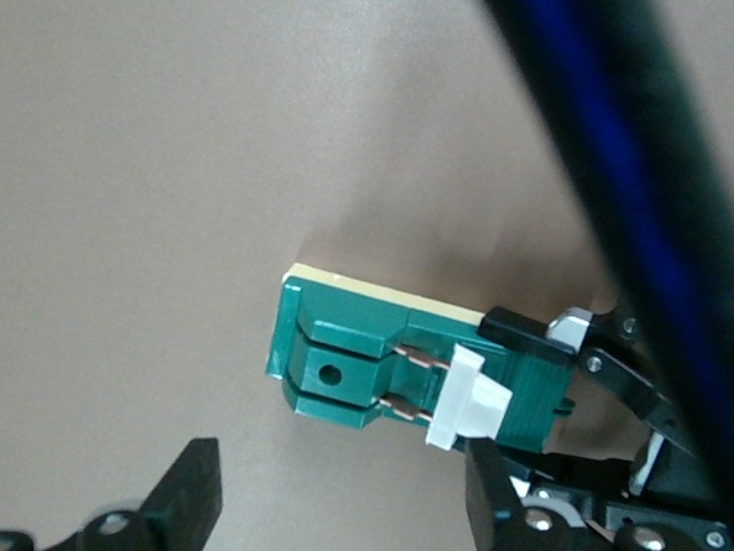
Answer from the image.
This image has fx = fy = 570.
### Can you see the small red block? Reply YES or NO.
NO

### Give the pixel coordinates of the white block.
471,402

